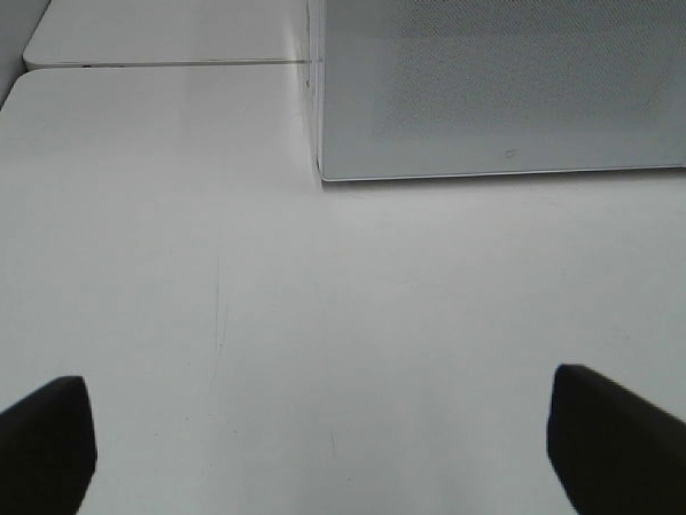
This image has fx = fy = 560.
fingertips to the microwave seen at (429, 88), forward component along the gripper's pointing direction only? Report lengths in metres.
0.376
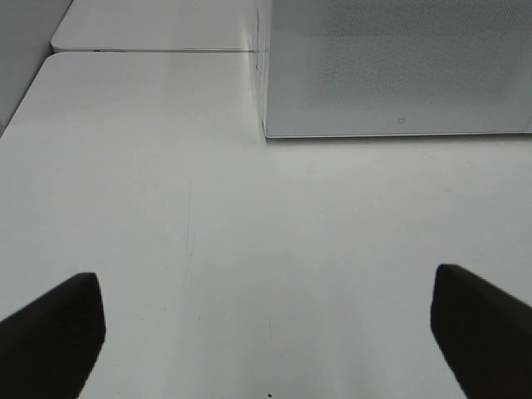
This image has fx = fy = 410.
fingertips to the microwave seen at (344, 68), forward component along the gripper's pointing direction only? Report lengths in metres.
0.385
